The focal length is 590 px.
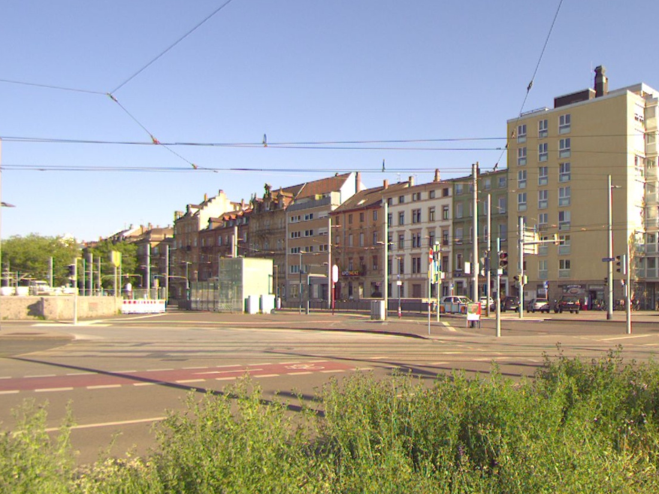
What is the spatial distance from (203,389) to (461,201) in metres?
72.1

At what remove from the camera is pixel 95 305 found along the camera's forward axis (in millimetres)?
42341

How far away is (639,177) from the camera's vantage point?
62.8m

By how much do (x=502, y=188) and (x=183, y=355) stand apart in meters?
64.3

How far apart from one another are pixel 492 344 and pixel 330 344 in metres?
4.69

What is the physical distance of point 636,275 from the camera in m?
61.5

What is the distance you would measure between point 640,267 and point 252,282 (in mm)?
43325

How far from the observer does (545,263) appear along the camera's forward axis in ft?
220

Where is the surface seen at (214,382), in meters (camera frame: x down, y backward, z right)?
(2.19, -10.10, -1.88)

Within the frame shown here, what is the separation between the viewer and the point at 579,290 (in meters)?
63.5

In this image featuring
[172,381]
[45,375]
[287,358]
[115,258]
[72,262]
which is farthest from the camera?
[115,258]

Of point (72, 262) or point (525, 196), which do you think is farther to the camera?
point (525, 196)

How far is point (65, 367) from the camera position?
39.9 feet

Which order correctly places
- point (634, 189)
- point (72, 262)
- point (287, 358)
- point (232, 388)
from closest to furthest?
1. point (232, 388)
2. point (287, 358)
3. point (72, 262)
4. point (634, 189)

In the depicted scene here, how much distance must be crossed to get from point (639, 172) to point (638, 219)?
17.1 ft

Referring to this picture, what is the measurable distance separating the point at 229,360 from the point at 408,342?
6171mm

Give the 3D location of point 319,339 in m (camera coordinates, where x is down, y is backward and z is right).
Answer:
(2.83, -18.89, -0.28)

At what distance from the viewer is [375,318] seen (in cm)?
3049

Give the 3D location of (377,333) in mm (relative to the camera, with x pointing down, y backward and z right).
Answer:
(2961, -20733, 1744)

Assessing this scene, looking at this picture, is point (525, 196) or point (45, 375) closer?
point (45, 375)

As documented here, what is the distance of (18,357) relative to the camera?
14.1 m

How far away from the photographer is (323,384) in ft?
32.2
